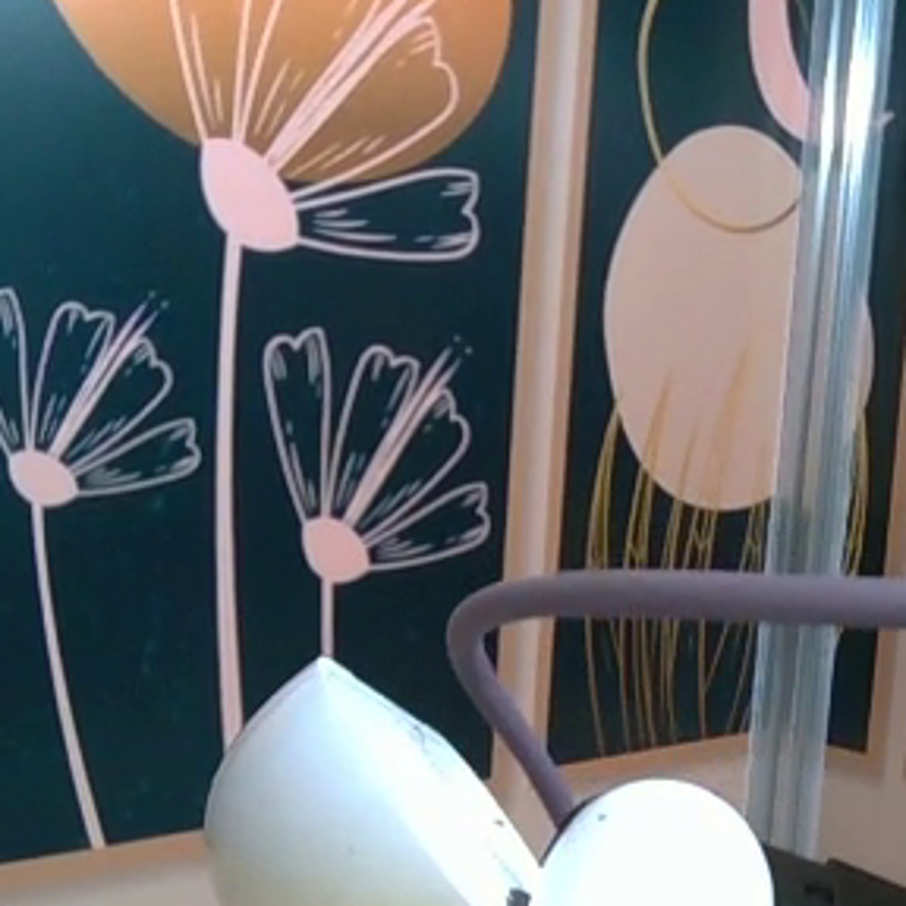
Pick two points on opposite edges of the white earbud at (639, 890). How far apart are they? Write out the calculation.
Physical size ≈ 1.6 cm
Endpoints: (533, 890), (772, 890)
Apparent size = 772 - 533 = 239 px
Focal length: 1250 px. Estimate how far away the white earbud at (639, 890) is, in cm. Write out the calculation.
Distance = focal length · physical size / apparent size = 1250 · 1.6 / 239 = 8.4 cm
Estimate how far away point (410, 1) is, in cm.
61.8
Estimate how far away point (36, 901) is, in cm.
54.1
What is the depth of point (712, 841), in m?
0.083
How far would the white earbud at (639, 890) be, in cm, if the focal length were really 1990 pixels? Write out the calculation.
Distance = focal length · physical size / apparent size = 1990 · 1.6 / 239 = 13.3 cm
